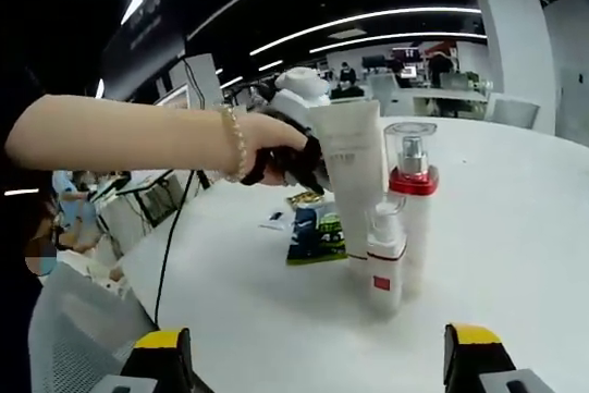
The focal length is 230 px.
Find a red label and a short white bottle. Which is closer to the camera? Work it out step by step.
Red label: pixel (381, 282), depth ~ 18.5 cm
Short white bottle: pixel (387, 243), depth ~ 16.1 cm
Depths: 16.1 < 18.5
Closer to the camera: short white bottle
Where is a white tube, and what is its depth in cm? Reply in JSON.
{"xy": [347, 132], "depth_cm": 17.5}
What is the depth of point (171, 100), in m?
0.622
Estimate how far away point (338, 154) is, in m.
0.188
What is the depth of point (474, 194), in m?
0.342
